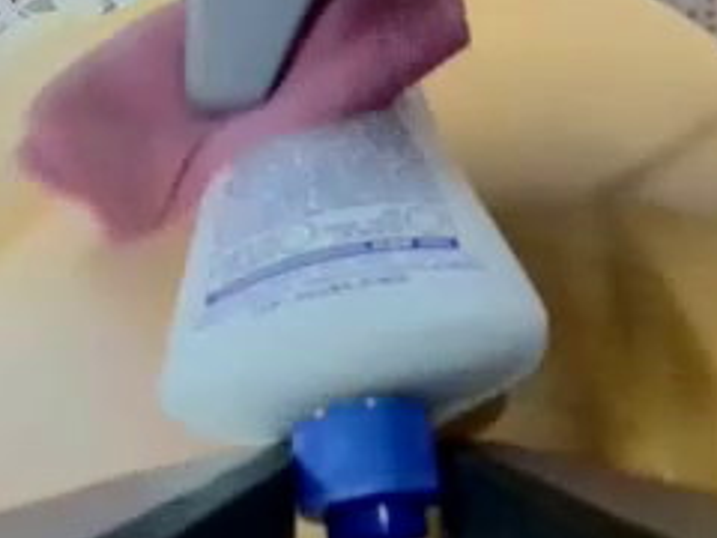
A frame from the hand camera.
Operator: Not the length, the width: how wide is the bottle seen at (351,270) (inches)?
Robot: Roughly 3.1 inches.
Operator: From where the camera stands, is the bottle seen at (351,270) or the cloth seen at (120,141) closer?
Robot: The bottle.
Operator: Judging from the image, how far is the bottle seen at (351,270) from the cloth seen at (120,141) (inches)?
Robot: Roughly 3.4 inches.
